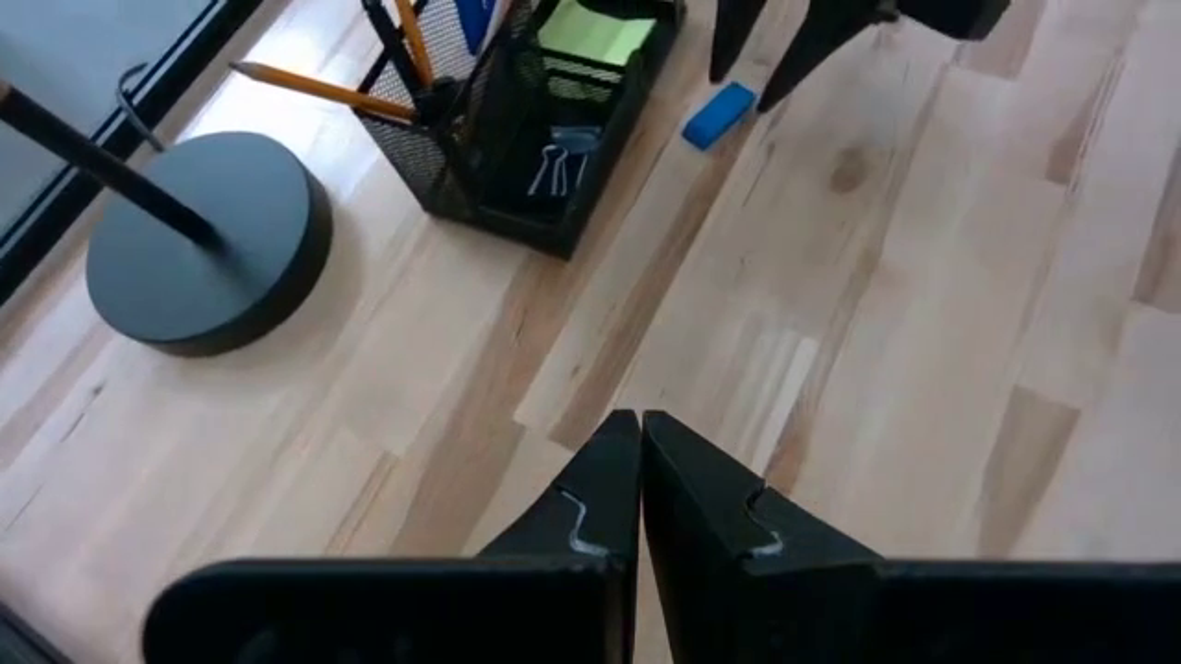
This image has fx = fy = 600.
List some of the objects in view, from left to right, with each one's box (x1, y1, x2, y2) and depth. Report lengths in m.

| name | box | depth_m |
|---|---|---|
| black lamp | [0, 79, 332, 356] | 0.372 |
| orange pencil | [229, 63, 415, 122] | 0.247 |
| black mesh desk organizer | [358, 0, 685, 258] | 0.339 |
| yellow sticky note pad | [539, 0, 655, 66] | 0.423 |
| blue eraser | [683, 83, 757, 151] | 0.380 |

